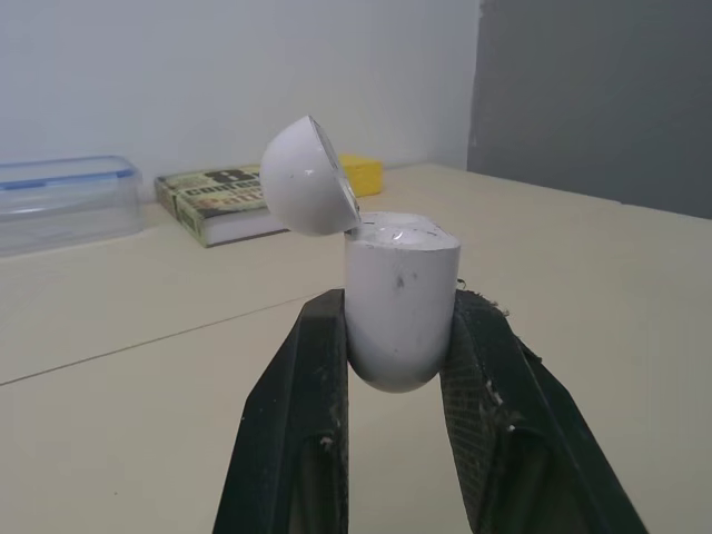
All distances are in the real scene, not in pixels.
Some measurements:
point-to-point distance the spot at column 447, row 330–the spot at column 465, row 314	4 millimetres
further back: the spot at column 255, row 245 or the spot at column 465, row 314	the spot at column 255, row 245
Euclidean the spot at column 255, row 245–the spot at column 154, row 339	188 millimetres
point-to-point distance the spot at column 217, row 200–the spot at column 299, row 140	464 millimetres
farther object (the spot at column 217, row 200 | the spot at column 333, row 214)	the spot at column 217, row 200
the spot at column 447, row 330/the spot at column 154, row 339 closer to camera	the spot at column 447, row 330
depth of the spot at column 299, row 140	71 millimetres
